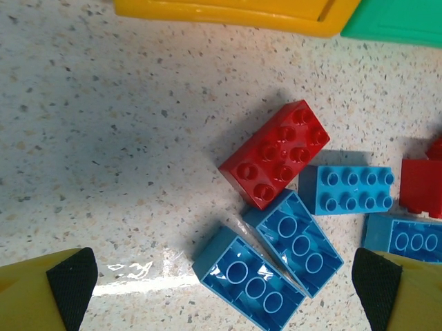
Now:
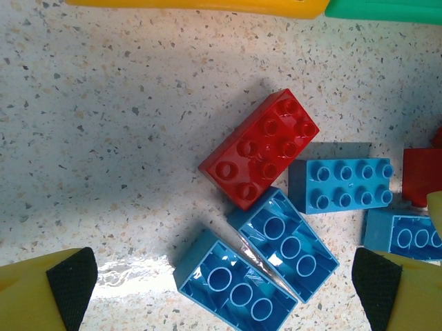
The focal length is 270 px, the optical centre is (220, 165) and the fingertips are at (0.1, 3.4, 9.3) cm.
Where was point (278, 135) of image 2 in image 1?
[294, 141]
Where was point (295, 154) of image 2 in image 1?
[309, 160]
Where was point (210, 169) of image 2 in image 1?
[232, 170]
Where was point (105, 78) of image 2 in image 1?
[138, 82]
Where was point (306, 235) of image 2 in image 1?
[314, 235]
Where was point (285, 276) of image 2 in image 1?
[295, 271]
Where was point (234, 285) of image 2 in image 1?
[249, 279]
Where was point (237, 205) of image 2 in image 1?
[254, 205]
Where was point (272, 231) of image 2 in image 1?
[285, 229]
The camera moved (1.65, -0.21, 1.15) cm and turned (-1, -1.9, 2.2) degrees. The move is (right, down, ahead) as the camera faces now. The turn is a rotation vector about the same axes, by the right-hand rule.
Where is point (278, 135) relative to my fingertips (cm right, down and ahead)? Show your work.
Match in image 1: (294, 141)
Lens distortion: small
Without the rotation = (294, 141) rotated by (1, 1.9, -2.2) degrees = (303, 133)
Parallax in x = 303 - 278 = 25 px
Pixels from centre = 303 - 220 = 83 px
Depth = (focal length × move right - pixels from centre × move ahead) / parallax = (270 × 1.65 - 83 × 1.15) / 25 = (445.5 - 95.45) / 25 = 350.05 / 25 = 14.0 cm
Right of the camera = (x - centre x) × depth / focal length = (278 - 220) × 14.0 / 270 = 3.0 cm
Down from the camera = (y - centre y) × depth / focal length = (135 - 165) × 14.0 / 270 = -1.6 cm
Offset = (right, down, depth) - fingertips = (3.0, -1.6, 14.0) - (0.1, 3.4, 9.3) = (2.9, -5.0, 4.7) cm
Between the fingers? no
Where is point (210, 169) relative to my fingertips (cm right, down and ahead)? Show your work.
Match in image 1: (232, 170)
Lens distortion: small
Without the rotation = (232, 170) rotated by (1, 1.9, -2.2) degrees = (241, 165)
Parallax in x = 241 - 210 = 31 px
Pixels from centre = 241 - 220 = 21 px
Depth = (focal length × move right - pixels from centre × move ahead) / parallax = (270 × 1.65 - 21 × 1.15) / 31 = (445.5 - 24.15) / 31 = 421.35 / 31 = 13.6 cm
Right of the camera = (x - centre x) × depth / focal length = (210 - 220) × 13.6 / 270 = -0.5 cm
Down from the camera = (y - centre y) × depth / focal length = (169 - 165) × 13.6 / 270 = 0.2 cm
Offset = (right, down, depth) - fingertips = (-0.5, 0.2, 13.6) - (0.1, 3.4, 9.3) = (-0.6, -3.2, 4.3) cm
Between the fingers? no
